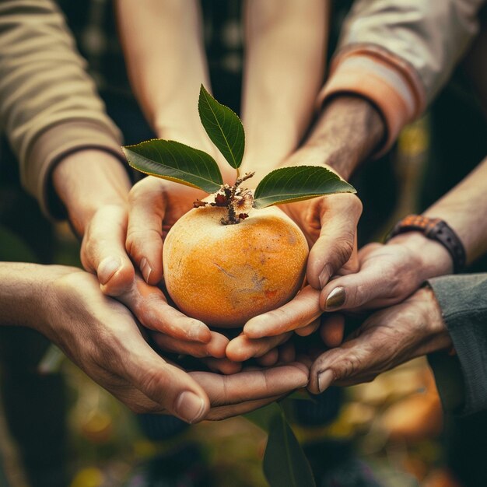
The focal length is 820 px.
What's the range from the camera to the brown beaded bracelet? Answer in m. 0.659 m
To grasp the orange fruit, what opening width is needed? Answer in m. 0.094 m
Depth reading at the orange fruit? Answer in m. 0.522 m
